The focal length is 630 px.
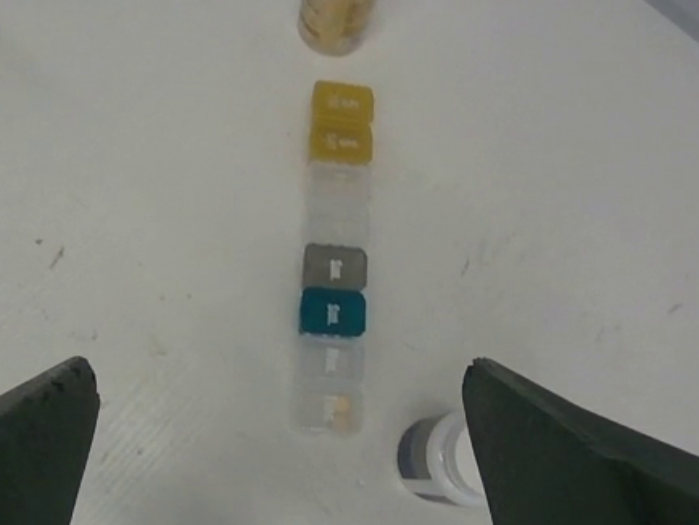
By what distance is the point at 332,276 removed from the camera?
0.384 meters

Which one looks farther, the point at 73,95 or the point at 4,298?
the point at 73,95

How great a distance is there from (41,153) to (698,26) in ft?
1.705

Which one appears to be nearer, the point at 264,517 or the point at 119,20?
the point at 264,517

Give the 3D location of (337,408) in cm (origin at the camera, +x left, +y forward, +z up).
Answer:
(0.8, 37.9, -8.9)

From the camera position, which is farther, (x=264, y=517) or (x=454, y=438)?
(x=264, y=517)

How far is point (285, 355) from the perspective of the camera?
386mm

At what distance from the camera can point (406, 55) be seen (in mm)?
475

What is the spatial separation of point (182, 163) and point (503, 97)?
0.239 metres

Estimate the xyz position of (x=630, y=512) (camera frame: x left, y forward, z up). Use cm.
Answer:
(-3.5, 8.1, -3.2)

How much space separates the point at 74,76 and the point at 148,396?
0.226 meters

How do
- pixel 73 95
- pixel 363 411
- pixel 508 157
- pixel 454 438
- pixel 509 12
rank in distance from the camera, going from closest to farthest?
pixel 454 438 < pixel 363 411 < pixel 73 95 < pixel 508 157 < pixel 509 12

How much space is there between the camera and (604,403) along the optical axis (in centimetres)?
41.7

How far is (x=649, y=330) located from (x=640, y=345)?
13 mm

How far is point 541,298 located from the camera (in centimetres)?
43.3

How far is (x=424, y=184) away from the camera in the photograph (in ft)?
1.454

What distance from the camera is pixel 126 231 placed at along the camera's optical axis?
1.282 ft

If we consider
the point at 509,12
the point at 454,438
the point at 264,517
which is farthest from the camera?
the point at 509,12

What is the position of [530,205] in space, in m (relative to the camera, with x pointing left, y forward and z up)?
(-0.125, 0.454, 0.039)

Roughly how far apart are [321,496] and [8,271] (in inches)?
9.27

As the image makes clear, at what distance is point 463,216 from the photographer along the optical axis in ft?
1.447

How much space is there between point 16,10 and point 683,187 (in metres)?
0.495

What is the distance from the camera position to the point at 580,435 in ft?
0.321
